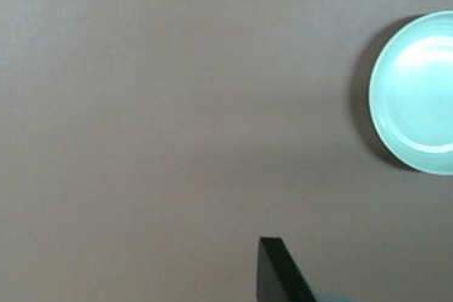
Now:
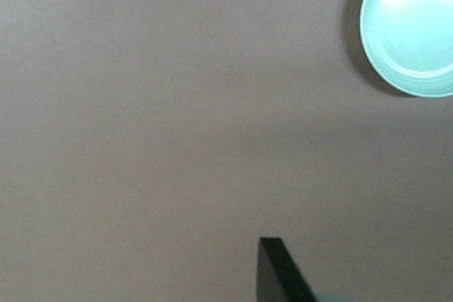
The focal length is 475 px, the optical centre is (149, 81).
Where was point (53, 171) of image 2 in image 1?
[32, 222]
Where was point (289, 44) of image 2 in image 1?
[294, 106]
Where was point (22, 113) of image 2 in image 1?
[5, 156]
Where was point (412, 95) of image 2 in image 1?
[417, 170]
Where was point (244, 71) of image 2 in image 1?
[245, 131]
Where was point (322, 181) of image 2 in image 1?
[319, 254]
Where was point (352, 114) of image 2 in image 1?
[354, 185]
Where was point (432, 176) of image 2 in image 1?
[435, 257]
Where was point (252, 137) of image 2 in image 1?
[247, 201]
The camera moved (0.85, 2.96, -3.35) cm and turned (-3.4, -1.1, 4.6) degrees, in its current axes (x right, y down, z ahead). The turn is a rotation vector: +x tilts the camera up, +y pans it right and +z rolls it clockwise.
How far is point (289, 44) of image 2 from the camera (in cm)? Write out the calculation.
Match in image 1: (294, 106)
Lens distortion: small
Without the rotation = (294, 106) rotated by (3.4, 1.1, -4.6) degrees = (304, 66)
Parallax in y = 66 - 44 = 22 px
Pixels from centre = 66 - 81 = -15 px
Depth = (focal length · move down - pixels from centre · move ahead) / parallax = (475 · 2.96 - (-15) · (-3.35)) / 22 = (1406 - 50.25) / 22 = 1355.75 / 22 = 61.6 cm
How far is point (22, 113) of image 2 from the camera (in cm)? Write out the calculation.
Match in image 1: (5, 156)
Lens distortion: small
Without the rotation = (5, 156) rotated by (3.4, 1.1, -4.6) degrees = (21, 138)
Parallax in y = 138 - 113 = 25 px
Pixels from centre = 138 - 81 = 57 px
Depth = (focal length · move down - pixels from centre · move ahead) / parallax = (475 · 2.96 - 57 · (-3.35)) / 25 = (1406 - (-190.95)) / 25 = 1596.95 / 25 = 63.9 cm
